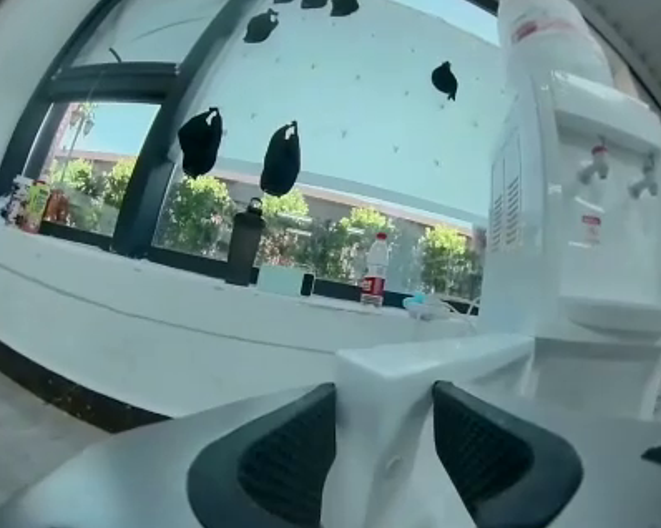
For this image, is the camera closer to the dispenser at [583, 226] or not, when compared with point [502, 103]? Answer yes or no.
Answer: yes
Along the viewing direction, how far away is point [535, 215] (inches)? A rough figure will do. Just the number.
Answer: 11
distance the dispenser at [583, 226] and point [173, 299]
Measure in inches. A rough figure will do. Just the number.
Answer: 28
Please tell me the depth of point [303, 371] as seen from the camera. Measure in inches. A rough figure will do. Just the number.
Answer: 19
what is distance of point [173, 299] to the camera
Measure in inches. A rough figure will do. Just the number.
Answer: 19
